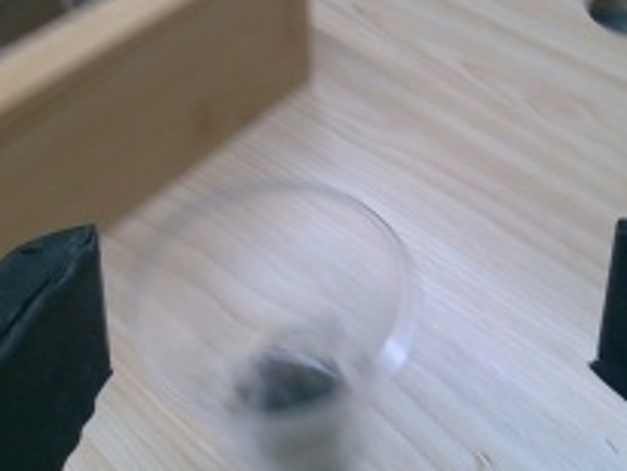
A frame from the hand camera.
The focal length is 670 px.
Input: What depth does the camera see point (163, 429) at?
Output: Estimated at 9.5 inches.
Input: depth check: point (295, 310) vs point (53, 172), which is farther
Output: I'd go with point (53, 172).
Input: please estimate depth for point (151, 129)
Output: 10.8 inches from the camera.
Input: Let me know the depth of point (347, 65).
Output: About 13.9 inches.
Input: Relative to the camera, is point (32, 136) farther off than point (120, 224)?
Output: no
